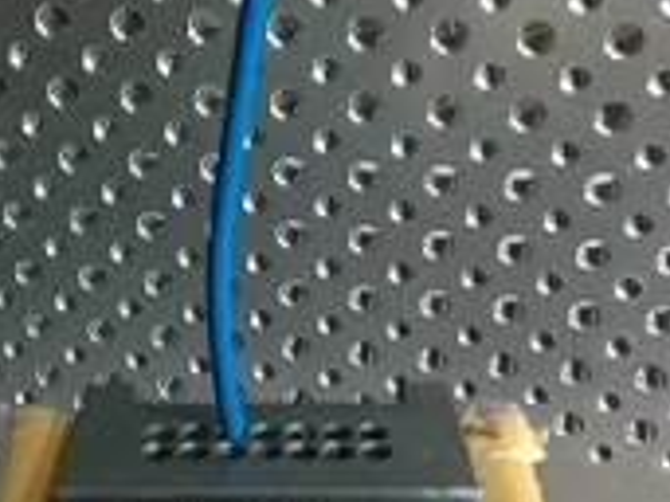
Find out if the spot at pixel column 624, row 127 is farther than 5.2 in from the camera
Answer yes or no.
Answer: yes
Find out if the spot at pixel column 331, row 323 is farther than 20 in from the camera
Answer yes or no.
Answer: no
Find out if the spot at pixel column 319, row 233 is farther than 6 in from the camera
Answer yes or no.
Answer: yes
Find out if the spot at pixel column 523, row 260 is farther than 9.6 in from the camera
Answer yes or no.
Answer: yes
